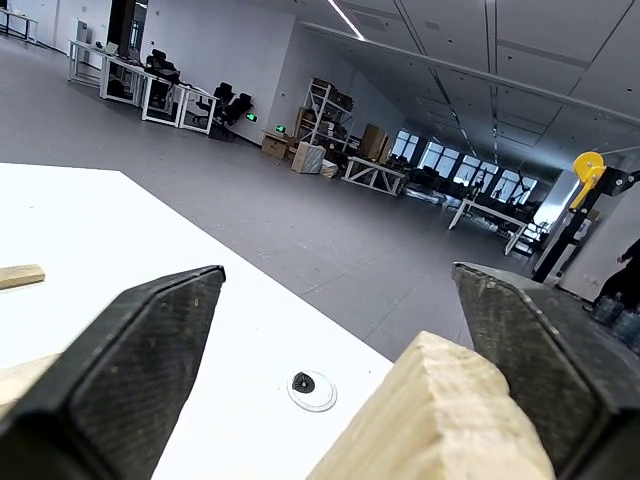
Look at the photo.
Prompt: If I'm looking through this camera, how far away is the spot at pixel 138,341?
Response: 6.1 centimetres.

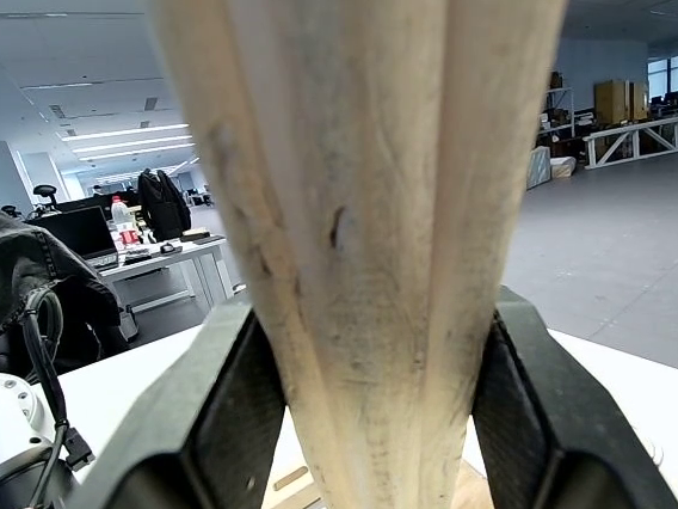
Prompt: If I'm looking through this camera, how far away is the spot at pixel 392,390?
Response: 6.8 centimetres.

